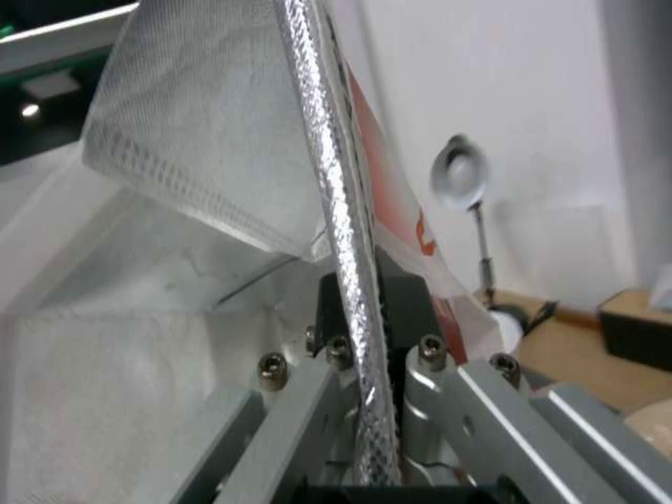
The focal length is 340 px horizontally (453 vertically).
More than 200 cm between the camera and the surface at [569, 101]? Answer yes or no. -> No.
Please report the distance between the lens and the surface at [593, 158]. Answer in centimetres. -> 70.6 cm.
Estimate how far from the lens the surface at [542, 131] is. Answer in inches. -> 31.3 in.
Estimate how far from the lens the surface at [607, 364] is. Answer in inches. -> 27.6 in.
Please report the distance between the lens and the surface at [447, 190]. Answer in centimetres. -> 74.7 cm.
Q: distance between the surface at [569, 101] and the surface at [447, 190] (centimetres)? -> 29.1 cm.
